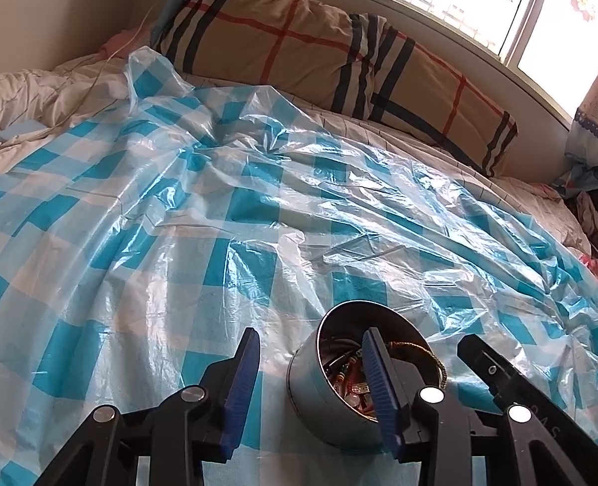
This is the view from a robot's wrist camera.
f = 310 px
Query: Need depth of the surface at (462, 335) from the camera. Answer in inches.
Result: Approximately 10.2 in.
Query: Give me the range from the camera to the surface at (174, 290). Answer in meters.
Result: It's roughly 0.210 m from the lens.
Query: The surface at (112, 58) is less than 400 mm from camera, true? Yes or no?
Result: No
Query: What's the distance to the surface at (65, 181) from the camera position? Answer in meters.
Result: About 0.250 m.
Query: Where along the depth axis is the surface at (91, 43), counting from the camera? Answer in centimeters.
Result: Estimated at 65.2 cm.
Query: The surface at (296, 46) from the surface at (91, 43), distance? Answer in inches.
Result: The distance is about 26.3 in.
